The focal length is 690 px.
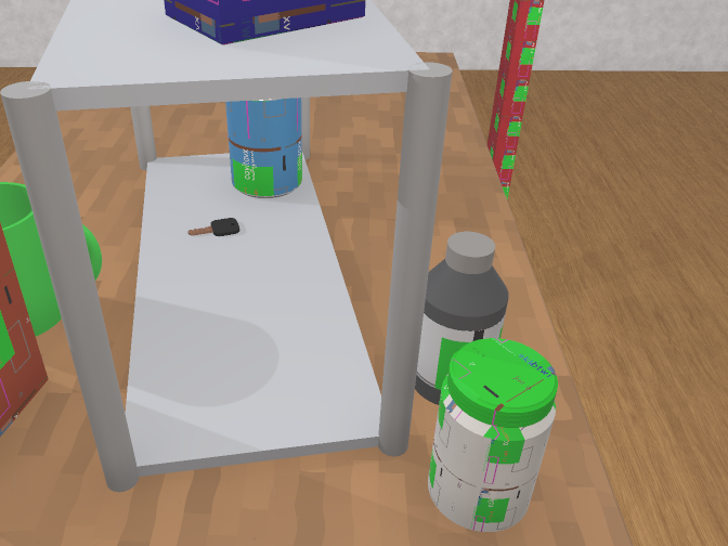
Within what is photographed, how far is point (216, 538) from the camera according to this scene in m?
0.396

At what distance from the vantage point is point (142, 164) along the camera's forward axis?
0.758 metres

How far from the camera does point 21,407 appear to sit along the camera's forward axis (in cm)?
46.4

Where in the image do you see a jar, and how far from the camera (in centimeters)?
(491, 433), 35.9 centimeters

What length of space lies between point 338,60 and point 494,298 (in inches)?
7.69

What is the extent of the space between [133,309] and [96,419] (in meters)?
0.193

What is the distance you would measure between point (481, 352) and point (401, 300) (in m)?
0.052

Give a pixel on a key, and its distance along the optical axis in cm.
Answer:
(219,228), 64.4 cm

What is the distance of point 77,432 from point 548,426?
0.301 m

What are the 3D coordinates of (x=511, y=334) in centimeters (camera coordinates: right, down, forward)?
(11.7, 4.9, 55.8)

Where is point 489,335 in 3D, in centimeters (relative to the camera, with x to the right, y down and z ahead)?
(8.1, 4.1, 45.6)

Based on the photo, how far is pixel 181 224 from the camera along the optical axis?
0.653m

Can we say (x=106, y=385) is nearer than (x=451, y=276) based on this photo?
Yes

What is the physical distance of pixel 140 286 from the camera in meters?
0.571

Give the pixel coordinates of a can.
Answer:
[265,146]

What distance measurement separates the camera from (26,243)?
1.611ft

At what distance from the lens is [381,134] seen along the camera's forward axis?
86.0 centimetres

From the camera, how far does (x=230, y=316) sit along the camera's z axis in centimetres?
54.4
